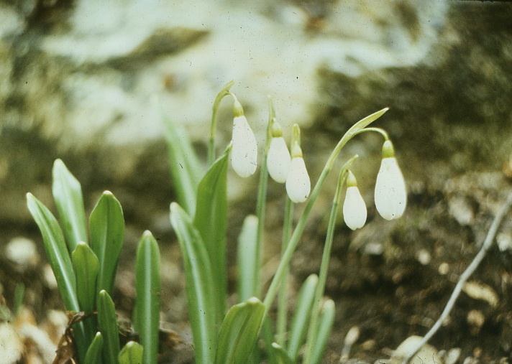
**Question:** Actual length of the snowdrop flower at (390, 186), please. Give it in centimeters.
**Answer:** Approximately 2.5 centimetres.

**Question:** Width of the broad green leaf at (215, 226) please. Give it in centimeters.
**Answer:** Approximately 1.0 centimetres.

**Question:** Looking at the snowdrop flower at (390, 186), how wide is it, in centimeters?
**Answer:** Approximately 0.9 centimetres.

